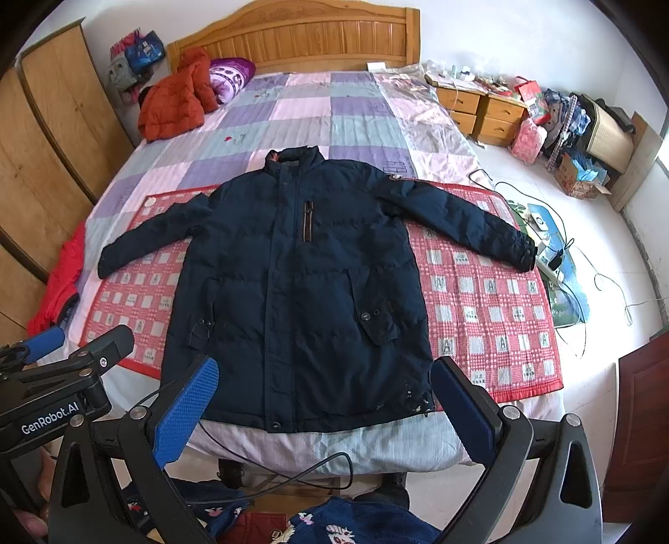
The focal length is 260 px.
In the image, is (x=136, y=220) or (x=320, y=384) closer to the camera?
(x=320, y=384)

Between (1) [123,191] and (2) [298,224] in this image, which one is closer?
(2) [298,224]

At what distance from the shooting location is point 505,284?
573mm

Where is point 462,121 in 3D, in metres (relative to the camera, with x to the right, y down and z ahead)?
(1.064, -1.286, 1.546)

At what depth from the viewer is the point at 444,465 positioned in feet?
1.33

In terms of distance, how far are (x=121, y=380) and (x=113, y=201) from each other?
978 millimetres

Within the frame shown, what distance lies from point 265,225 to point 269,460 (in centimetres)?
60.0

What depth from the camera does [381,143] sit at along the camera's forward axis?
91.5 cm

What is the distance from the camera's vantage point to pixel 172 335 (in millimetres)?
556

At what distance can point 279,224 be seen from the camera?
0.68 m

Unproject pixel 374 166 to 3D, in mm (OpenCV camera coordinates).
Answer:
(154, -397, 802)

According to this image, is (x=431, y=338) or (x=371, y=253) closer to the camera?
(x=431, y=338)

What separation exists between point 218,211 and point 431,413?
2.616 ft

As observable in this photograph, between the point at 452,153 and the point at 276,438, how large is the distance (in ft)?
3.78

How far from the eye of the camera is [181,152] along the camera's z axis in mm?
1056

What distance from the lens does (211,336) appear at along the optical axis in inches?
21.63

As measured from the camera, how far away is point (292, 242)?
2.138 feet
